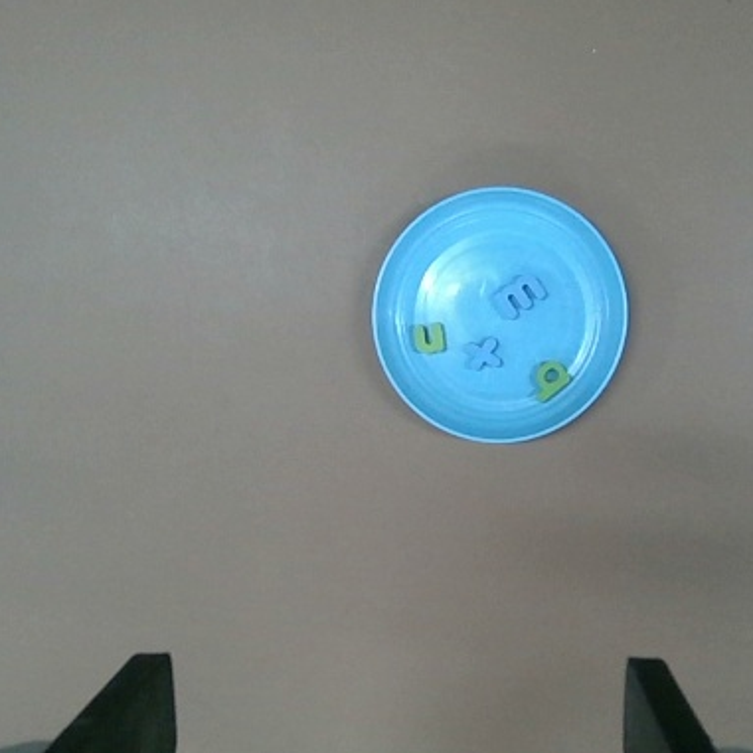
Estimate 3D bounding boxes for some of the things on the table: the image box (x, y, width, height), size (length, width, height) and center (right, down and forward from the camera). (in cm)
blue plate: [372, 188, 256, 255], [19.5, 19.5, 2.0], [9.8, -4.7, 61.2] cm

